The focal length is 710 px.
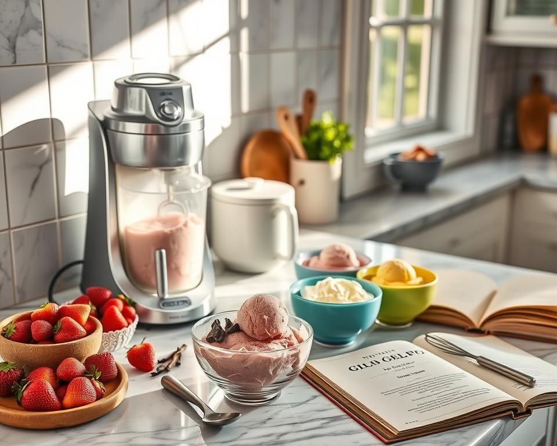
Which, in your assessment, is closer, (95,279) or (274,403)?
(274,403)

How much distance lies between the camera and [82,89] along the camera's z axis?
1401 millimetres

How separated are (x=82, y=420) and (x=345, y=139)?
1188 mm

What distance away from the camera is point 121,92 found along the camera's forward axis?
4.01 feet

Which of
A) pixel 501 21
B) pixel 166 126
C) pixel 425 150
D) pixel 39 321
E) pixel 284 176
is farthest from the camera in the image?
pixel 501 21

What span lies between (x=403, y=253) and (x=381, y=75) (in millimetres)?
1173

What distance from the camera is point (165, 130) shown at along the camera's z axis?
121 centimetres

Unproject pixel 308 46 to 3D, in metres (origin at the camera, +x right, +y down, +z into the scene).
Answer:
(0.09, -0.50, 2.01)

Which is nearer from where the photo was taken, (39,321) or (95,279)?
(39,321)

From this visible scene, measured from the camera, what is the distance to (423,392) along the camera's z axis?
1022 mm

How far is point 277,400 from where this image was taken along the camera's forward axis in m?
1.03

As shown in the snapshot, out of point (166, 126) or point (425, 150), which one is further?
point (425, 150)

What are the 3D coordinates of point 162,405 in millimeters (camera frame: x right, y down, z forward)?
(-164, 258, 1010)

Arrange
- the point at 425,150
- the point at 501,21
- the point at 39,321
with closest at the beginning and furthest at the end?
the point at 39,321
the point at 425,150
the point at 501,21

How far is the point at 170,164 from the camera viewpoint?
124 centimetres

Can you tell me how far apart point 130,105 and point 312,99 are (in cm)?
83

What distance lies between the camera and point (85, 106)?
1.42 meters

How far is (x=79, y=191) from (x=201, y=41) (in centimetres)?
47

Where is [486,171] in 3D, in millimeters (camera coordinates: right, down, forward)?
(794, -198, 2721)

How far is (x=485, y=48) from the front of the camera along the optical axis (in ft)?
9.37

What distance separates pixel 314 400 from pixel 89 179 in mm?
603

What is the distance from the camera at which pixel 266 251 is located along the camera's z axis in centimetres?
153

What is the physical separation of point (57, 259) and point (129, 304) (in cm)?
28
